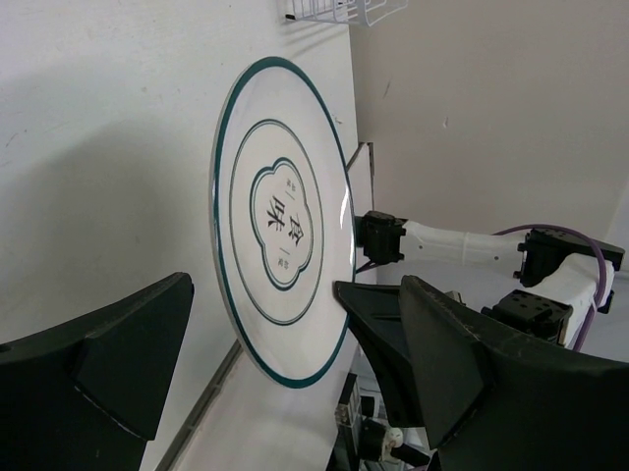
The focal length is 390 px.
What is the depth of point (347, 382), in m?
1.014
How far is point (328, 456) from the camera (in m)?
0.944
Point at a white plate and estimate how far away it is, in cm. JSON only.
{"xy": [280, 196], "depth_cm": 21.2}
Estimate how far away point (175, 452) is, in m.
0.392
